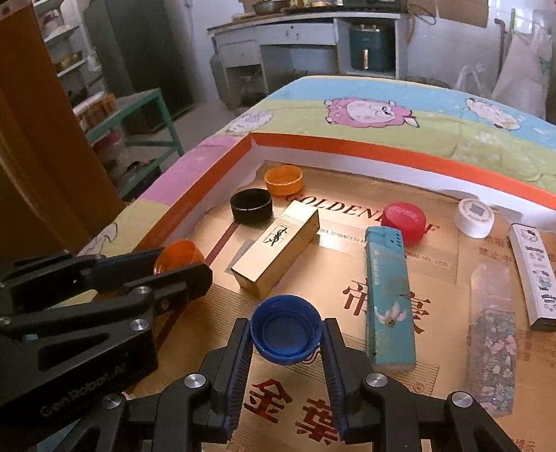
The spot at [54, 238] to the spot at [123, 376], how far in cm? Digits only. Answer: 21.6
Of the two, the spot at [388, 329] and the spot at [54, 238], which one is farther back? Answer: spot at [54, 238]
What distance is the spot at [95, 92] from the camera at in cm? Digits only. Answer: 181.3
dist the spot at [388, 329] to the spot at [406, 337] in cm? Digits only. Answer: 1.0
Estimate the distance between the camera and the spot at [389, 27]. (in cm) Digits only. Answer: 116.2
Checking: how far is the spot at [497, 85] from my camera right now in cm? Digits only. Answer: 96.8
